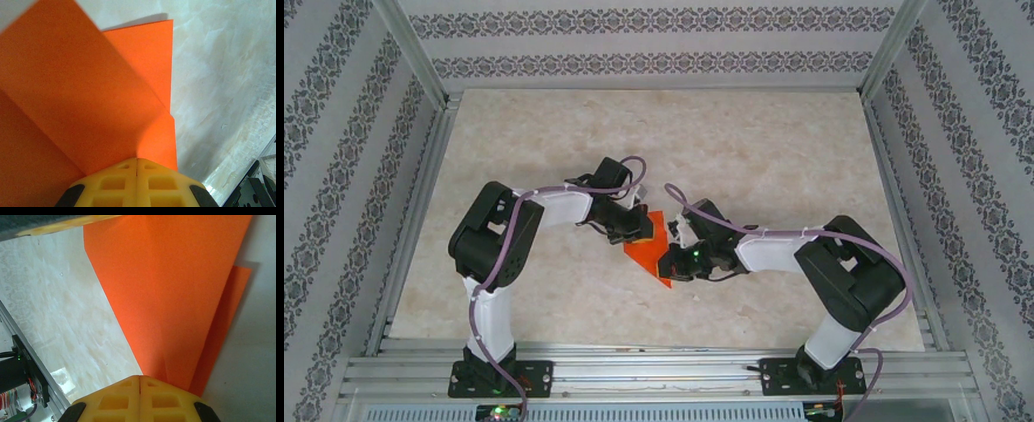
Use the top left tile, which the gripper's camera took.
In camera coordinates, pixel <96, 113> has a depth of 67 millimetres.
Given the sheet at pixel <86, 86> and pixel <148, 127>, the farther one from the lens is pixel <148, 127>.
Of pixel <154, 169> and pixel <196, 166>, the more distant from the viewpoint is pixel <196, 166>.
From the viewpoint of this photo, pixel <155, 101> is 86 millimetres away.
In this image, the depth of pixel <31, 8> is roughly 43 millimetres.
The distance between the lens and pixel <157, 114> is 91 millimetres.
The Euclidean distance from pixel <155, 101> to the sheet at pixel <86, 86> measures 38 millimetres.
